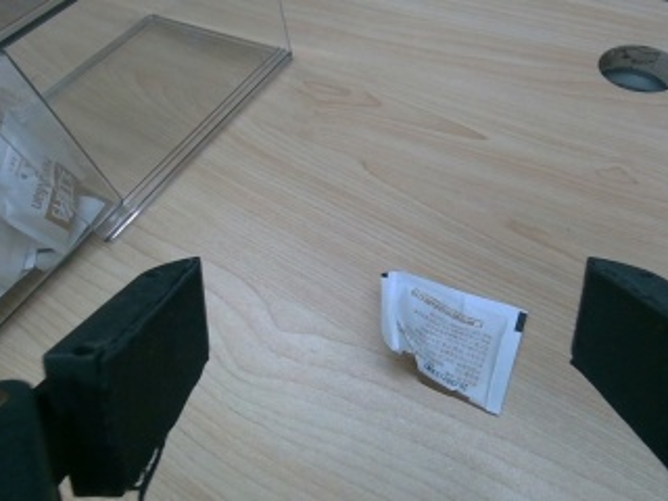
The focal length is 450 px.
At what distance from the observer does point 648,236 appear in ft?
0.712

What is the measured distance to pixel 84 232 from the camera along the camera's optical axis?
0.254 meters

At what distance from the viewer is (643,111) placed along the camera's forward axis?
0.862 ft

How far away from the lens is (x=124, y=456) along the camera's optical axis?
2.61 inches

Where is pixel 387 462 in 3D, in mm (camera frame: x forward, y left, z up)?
(178, -21, -84)

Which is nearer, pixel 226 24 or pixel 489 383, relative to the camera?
pixel 489 383

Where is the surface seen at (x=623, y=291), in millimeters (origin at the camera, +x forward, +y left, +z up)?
(79, -52, -7)

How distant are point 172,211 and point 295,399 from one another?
137 mm

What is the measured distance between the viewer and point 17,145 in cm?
19.8

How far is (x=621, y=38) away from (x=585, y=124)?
0.094m

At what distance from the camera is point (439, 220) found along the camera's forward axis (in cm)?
23.9

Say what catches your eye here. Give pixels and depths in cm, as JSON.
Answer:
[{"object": "box", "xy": [172, 84], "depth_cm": 33.6}]

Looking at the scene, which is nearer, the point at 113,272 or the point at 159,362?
the point at 159,362

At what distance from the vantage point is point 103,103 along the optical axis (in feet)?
1.096

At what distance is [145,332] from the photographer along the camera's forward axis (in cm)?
7.3

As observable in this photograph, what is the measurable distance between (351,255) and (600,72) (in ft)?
0.686

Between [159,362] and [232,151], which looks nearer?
[159,362]

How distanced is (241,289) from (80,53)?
279 millimetres
